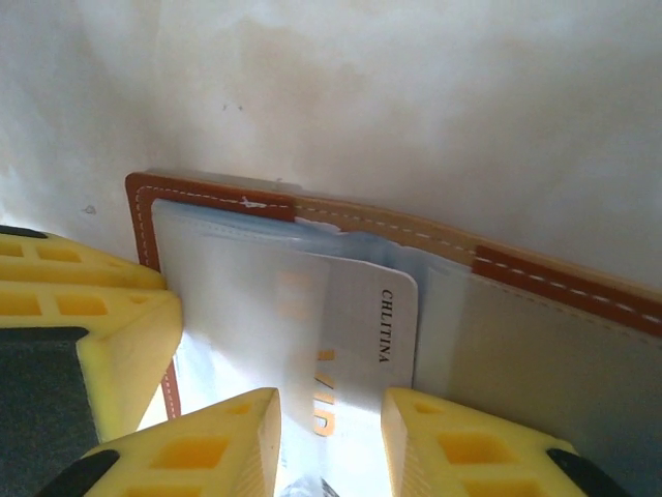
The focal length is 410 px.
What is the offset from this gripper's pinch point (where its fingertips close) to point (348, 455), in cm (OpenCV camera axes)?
(0.4, 1.8, 1.3)

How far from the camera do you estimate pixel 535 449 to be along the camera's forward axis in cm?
6.3

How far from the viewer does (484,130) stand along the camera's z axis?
0.073 m

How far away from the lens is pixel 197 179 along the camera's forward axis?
0.109 meters

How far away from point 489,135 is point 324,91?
0.035 metres

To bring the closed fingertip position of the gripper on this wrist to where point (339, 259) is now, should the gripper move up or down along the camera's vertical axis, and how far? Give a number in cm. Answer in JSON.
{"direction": "up", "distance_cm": 3.4}

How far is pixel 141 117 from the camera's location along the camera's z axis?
4.40 inches

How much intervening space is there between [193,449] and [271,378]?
0.038 metres

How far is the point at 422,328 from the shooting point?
8.7 centimetres

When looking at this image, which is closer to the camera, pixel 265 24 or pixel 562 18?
pixel 562 18

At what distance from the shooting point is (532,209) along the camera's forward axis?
7.4 centimetres

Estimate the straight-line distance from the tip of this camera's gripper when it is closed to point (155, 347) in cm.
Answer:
4.7

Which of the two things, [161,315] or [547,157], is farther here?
[161,315]

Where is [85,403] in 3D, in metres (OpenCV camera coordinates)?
(-0.049, 0.030, 0.080)

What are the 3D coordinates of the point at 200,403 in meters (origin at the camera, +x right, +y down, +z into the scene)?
(-0.043, 0.049, 0.133)

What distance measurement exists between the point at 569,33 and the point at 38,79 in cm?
14.6

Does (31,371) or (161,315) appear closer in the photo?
(31,371)

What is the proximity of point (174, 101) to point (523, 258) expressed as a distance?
9.1 centimetres

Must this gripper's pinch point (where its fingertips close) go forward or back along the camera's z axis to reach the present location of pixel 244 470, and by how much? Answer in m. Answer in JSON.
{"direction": "back", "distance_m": 0.032}

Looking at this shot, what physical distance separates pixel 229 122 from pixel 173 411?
0.106 metres

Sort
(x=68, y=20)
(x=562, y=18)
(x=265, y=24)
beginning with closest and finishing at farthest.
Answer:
(x=562, y=18), (x=265, y=24), (x=68, y=20)

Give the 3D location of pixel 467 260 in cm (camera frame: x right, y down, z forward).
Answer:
(2.7, 0.1, 8.0)

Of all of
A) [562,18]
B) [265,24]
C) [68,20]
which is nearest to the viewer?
[562,18]

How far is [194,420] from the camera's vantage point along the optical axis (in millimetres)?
74

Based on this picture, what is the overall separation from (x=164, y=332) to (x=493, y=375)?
81 mm

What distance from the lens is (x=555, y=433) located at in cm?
8.2

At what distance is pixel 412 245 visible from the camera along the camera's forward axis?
0.279ft
